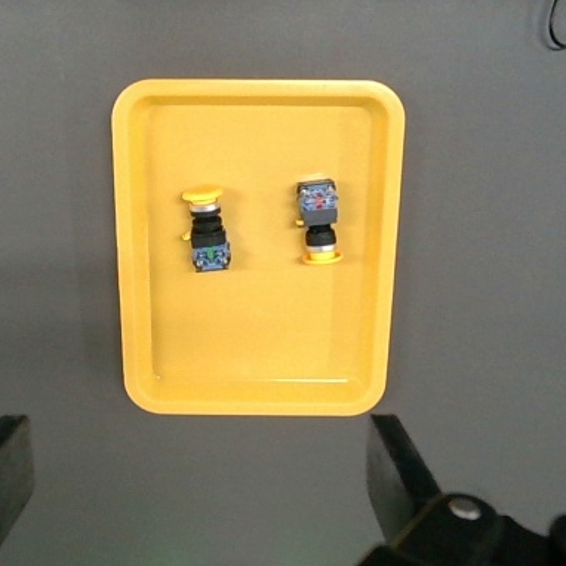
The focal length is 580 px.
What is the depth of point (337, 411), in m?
0.594
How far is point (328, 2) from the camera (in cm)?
52.3
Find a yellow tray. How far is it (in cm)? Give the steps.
Location: (273, 334)
Edge pixels: (258, 80), (258, 414)
Size in the image = 414 - 80 = 334 px
Real size ≈ 33.6 cm
Depth = focal length × real size / size in the image = 580 × 33.6 / 334 = 58.3 cm
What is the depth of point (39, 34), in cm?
53.6
